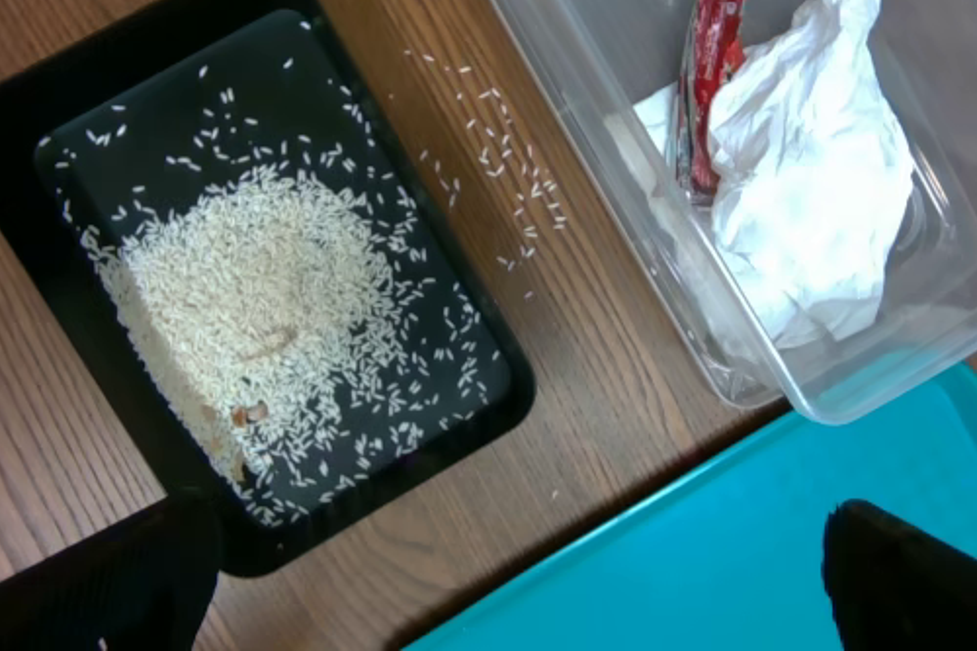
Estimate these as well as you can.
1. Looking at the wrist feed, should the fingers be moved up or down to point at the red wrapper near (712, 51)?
up
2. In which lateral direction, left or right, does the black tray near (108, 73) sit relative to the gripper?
left
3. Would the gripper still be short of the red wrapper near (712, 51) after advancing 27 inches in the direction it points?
no
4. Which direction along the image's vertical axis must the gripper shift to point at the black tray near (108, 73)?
up
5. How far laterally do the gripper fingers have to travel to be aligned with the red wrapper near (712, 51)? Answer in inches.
3.9 inches right
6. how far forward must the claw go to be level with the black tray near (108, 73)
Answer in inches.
about 10.9 inches
